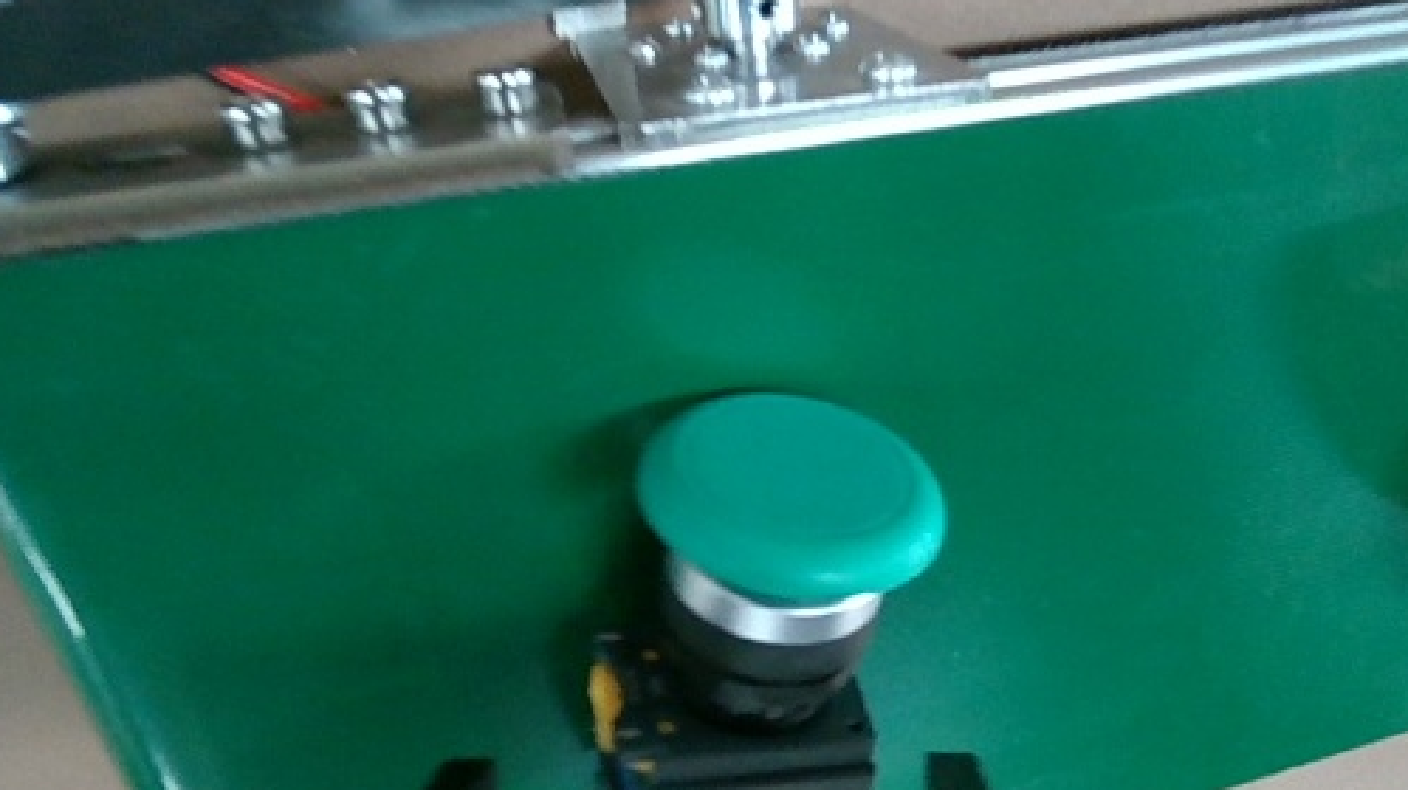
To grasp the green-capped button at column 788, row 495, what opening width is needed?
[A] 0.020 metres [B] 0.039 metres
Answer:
[B] 0.039 metres
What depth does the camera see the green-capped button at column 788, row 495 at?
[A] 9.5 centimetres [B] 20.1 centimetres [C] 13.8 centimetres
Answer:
[C] 13.8 centimetres
